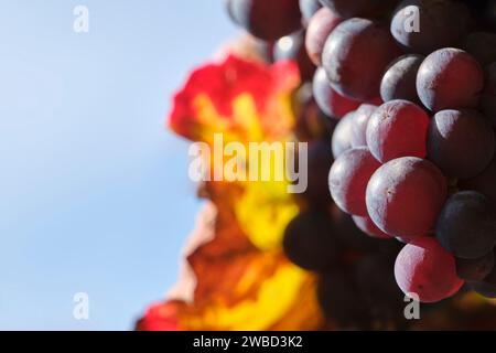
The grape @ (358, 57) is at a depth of 22.9 cm.
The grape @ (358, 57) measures 1.6 cm across.
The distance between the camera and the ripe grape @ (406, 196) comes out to 21.2 cm.
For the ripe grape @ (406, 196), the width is 1.5 cm.
